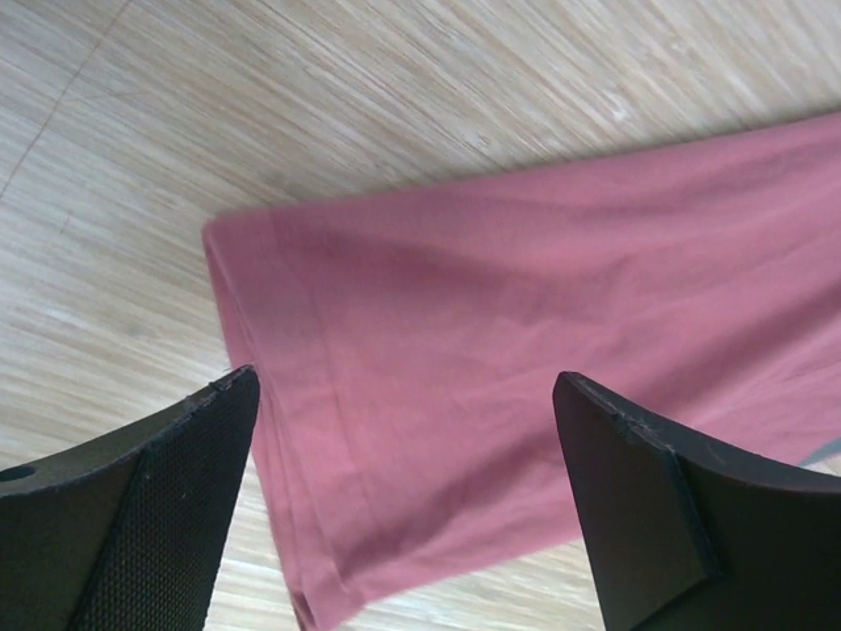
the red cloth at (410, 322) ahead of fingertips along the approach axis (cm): 4.7
